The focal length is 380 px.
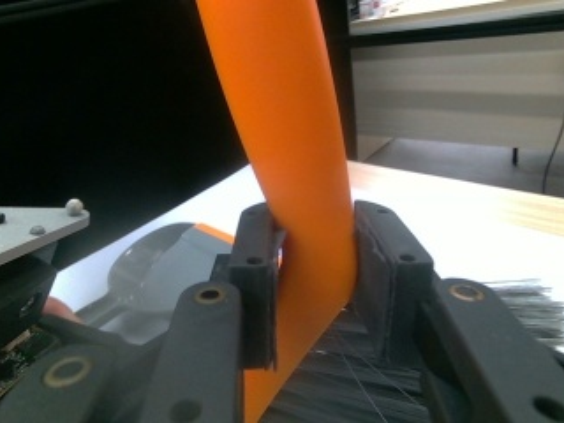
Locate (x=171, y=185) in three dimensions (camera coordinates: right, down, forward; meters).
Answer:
(-0.267, -0.062, 0.925)

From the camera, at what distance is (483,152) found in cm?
158.5

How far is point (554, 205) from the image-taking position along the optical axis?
0.411 m

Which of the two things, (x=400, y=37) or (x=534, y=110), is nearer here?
(x=400, y=37)

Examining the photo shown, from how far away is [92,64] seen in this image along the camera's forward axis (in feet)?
2.513

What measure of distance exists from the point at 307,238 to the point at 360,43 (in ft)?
4.018

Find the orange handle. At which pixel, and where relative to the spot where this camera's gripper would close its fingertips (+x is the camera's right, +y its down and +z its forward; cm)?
(295, 166), offset (-0.5, -1.6, -2.5)

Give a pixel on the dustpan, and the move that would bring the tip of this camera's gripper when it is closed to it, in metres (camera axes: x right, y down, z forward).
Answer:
(145,274), offset (-0.162, 0.064, 0.318)

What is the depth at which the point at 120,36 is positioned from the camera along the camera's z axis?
796mm

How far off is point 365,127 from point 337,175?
5.461 ft

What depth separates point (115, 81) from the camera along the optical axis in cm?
80.4

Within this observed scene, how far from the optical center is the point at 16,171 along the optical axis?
2.309 feet

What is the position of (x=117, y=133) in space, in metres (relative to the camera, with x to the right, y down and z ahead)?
(-0.356, -0.169, 0.821)

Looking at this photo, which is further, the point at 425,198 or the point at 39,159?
the point at 39,159

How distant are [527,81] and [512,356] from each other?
142.8cm

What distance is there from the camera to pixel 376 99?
1.575m

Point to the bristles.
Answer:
[524,309]

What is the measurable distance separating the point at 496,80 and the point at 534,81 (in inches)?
4.42

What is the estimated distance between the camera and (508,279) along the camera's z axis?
12.37 inches
